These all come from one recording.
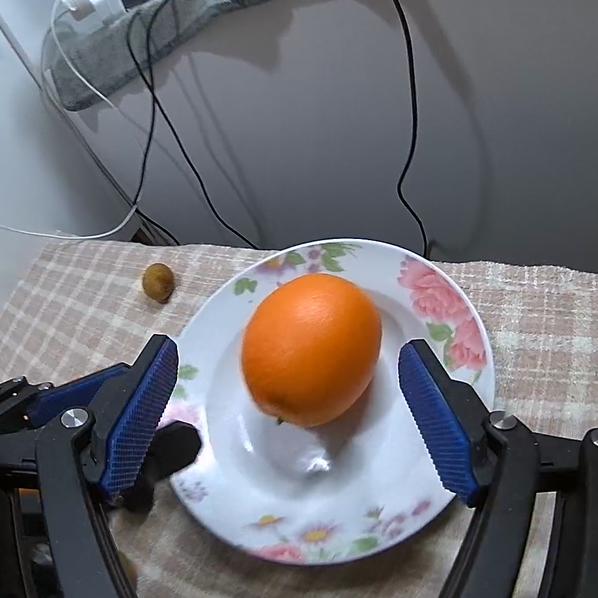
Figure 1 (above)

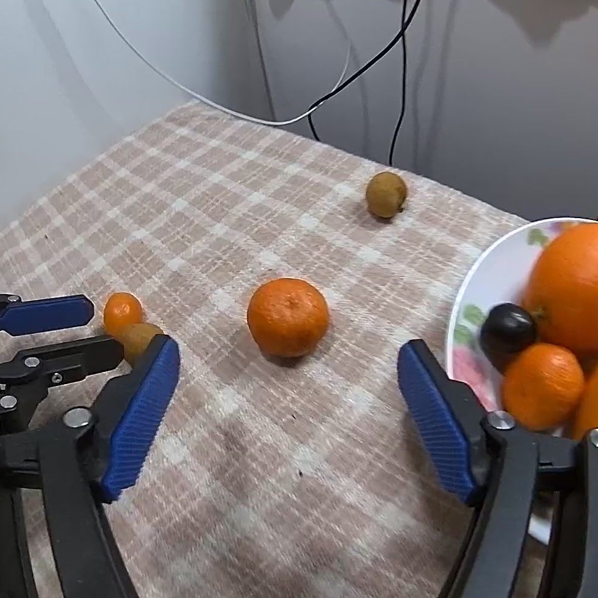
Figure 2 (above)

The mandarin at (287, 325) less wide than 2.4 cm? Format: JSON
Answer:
{"estimate": false}
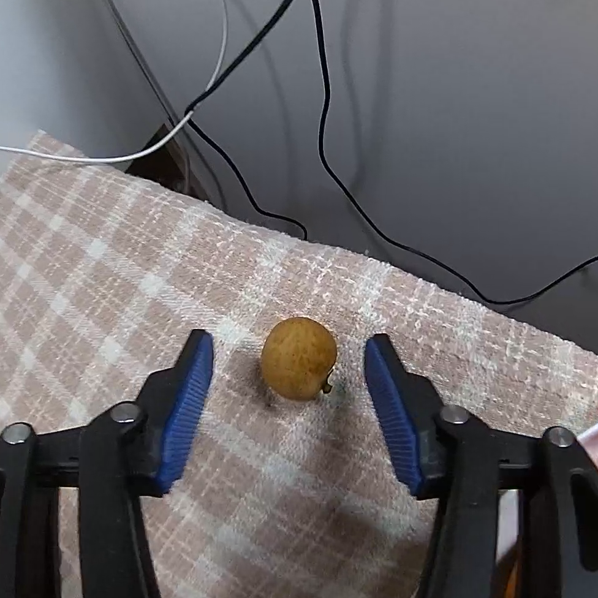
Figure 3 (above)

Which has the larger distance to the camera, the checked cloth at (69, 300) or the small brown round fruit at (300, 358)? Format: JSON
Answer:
{"estimate": "checked cloth"}
